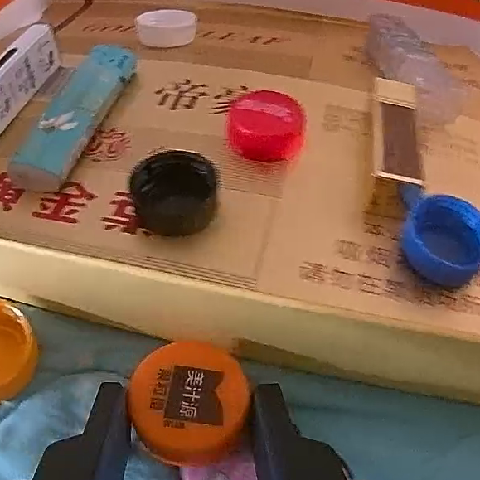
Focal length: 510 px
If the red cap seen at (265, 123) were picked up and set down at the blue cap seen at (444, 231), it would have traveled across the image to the right.
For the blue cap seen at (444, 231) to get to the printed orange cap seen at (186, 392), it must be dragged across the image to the left.
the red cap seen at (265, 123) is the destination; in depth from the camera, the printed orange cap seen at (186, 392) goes farther
